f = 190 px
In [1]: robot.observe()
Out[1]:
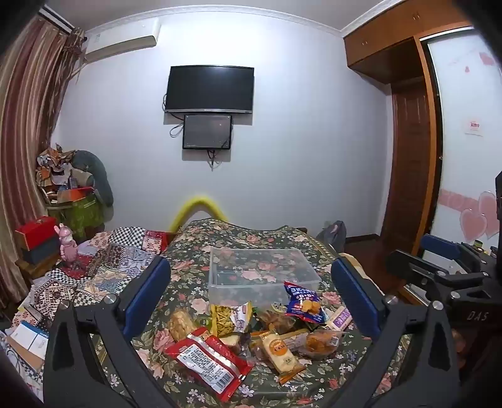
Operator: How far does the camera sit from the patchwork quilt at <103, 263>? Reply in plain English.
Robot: The camera is separated from the patchwork quilt at <103, 263> by 70.2 centimetres.
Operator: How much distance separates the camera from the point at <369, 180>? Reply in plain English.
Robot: The point at <369, 180> is at a depth of 192.8 centimetres.
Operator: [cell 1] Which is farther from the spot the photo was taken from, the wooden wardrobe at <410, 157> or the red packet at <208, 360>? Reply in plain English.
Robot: Of the pair the wooden wardrobe at <410, 157> and the red packet at <208, 360>, the one farther out is the wooden wardrobe.
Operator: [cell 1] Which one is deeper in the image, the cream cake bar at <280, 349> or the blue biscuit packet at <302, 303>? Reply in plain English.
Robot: Depth comparison of the blue biscuit packet at <302, 303> and the cream cake bar at <280, 349>: the farther is the blue biscuit packet.
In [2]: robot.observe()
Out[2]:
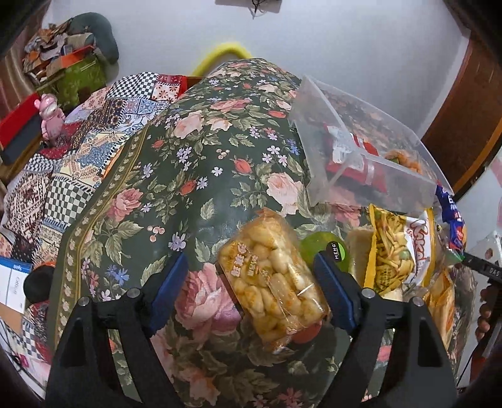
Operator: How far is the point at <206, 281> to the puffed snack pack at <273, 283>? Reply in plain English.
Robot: Measured in 3D, the distance from the point at <206, 281> to the puffed snack pack at <273, 283> is 5.8 centimetres.
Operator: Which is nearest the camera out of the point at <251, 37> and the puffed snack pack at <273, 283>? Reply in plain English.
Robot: Checking the point at <251, 37> against the puffed snack pack at <273, 283>, the one with less depth is the puffed snack pack at <273, 283>.
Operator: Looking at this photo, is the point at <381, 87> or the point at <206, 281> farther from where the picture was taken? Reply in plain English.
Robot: Given the point at <381, 87> and the point at <206, 281>, the farther one from the lens is the point at <381, 87>.
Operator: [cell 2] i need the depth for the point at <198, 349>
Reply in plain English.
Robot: The camera's distance to the point at <198, 349> comes out to 10.6 centimetres.
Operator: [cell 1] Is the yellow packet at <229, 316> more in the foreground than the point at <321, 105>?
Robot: yes
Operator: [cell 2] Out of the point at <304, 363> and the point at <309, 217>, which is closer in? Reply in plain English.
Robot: Between the point at <304, 363> and the point at <309, 217>, the one that comes first in depth is the point at <304, 363>.
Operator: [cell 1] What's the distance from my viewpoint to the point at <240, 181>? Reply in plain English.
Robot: The camera sees the point at <240, 181> at a depth of 167.1 centimetres.
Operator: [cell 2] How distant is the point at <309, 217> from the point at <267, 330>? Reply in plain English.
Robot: The distance from the point at <267, 330> to the point at <309, 217> is 11.6 centimetres.
